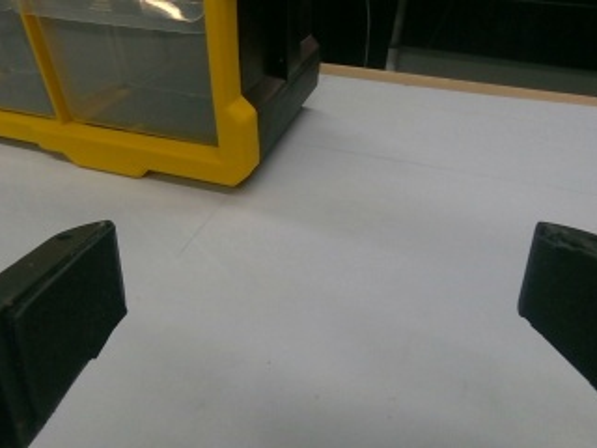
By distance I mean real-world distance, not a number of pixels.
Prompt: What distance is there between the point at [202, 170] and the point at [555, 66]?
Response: 158.5 cm

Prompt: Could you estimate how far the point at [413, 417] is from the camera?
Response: 14.5 cm

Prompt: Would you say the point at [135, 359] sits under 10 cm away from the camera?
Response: no

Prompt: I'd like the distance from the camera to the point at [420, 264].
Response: 20.5 cm

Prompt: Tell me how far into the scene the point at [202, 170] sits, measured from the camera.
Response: 23.4 cm

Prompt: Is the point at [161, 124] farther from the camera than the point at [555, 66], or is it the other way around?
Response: the point at [555, 66]

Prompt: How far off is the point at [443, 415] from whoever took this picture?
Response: 14.6 cm

